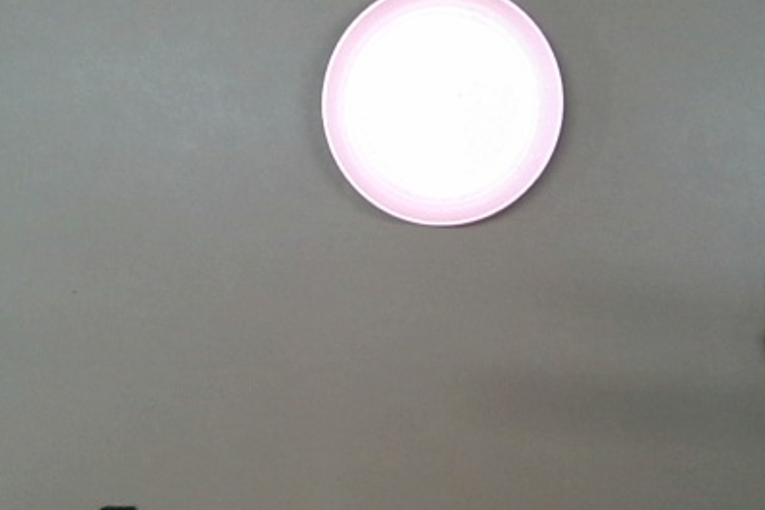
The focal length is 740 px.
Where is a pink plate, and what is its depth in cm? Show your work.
Pixel: (442, 94)
Edges: (322, 103), (562, 103)
Span in the image = 562 - 322 = 240 px
Actual span ≈ 20.0 cm
Distance from the camera = focal length * actual span / span in the image = 740 * 20.0 / 240 = 61.7 cm
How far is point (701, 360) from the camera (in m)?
0.652
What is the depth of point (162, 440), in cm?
68.1
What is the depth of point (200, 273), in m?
0.660
